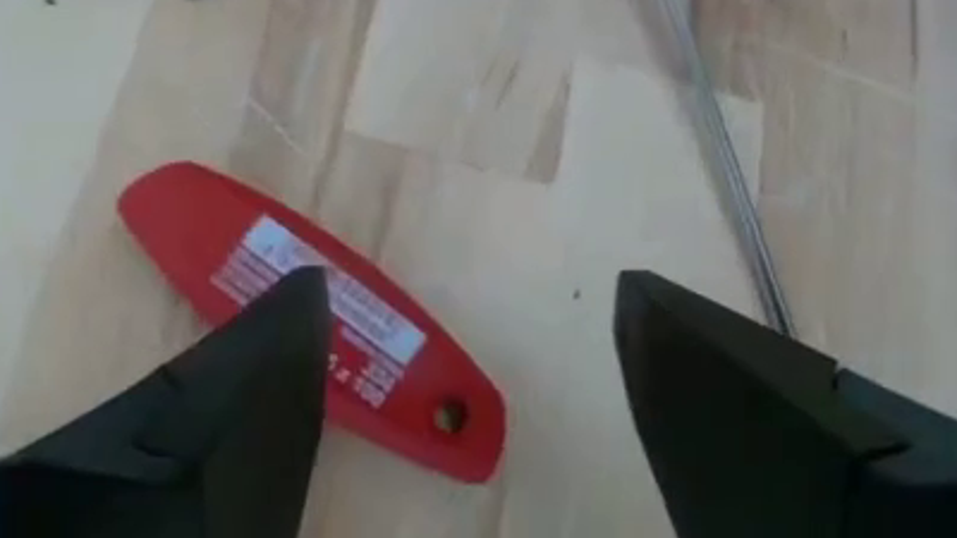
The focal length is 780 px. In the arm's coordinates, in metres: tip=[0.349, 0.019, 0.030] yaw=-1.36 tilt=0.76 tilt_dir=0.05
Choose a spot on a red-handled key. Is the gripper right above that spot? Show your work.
Red-handled key: pixel (400, 381)
Spot straight below the gripper: (448, 337)
Gap right in the image ≈ -0.008 m
Gap up in the image ≈ -0.008 m
Image right, in the arm's axes = (cos(yaw), sin(yaw)) = (cos(-1.36), sin(-1.36)) = (0.209, -0.978)
Image up, in the arm's axes = (-sin(yaw), cos(yaw)) = (0.978, 0.209)
Move = gap right · image right + gap up · image up = -0.008 · (0.209, -0.978) + (-0.008) · (0.978, 0.209) = (-0.009, 0.006) m
New position = tip + move = (0.349, 0.019) + (-0.009, 0.006) = (0.340, 0.025) m
Distance to move = √((-0.009)² + 0.006²) = 0.011 m
Lined up (within 0.02 m)? 0.011 < 0.02, so yes
